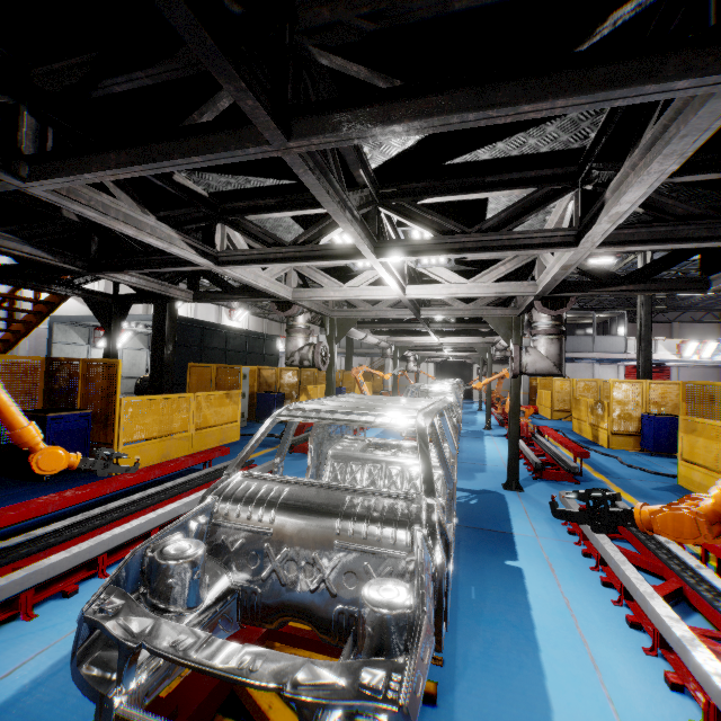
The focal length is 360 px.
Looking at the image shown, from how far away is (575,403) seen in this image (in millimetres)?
15281

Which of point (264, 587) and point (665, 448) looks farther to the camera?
point (665, 448)

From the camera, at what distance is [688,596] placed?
349 cm

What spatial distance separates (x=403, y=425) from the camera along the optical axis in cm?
292

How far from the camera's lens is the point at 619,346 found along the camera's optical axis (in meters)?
25.7

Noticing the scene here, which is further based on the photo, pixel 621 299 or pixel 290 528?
pixel 621 299

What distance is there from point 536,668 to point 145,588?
2.83m

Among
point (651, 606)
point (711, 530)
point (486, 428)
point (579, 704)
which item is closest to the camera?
point (711, 530)

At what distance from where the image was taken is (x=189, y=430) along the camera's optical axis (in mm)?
8898

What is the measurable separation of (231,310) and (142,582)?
3680cm

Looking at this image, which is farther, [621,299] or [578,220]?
[621,299]

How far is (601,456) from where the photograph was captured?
408 inches

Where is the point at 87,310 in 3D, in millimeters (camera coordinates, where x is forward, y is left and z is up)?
(22594, 17122, 3142)

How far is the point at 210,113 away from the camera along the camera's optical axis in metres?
2.15

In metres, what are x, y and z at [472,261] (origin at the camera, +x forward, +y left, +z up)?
(6.38, -1.98, 1.75)

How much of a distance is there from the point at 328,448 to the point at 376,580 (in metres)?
3.26

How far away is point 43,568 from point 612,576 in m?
5.56

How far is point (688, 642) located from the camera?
251cm

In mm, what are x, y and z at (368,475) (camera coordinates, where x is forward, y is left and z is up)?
(4797, -112, -1536)

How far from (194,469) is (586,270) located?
8015mm

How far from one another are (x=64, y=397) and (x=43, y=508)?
4.49 meters

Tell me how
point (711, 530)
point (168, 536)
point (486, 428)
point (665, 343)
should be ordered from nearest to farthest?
1. point (711, 530)
2. point (168, 536)
3. point (486, 428)
4. point (665, 343)

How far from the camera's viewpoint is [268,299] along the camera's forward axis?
6.39m
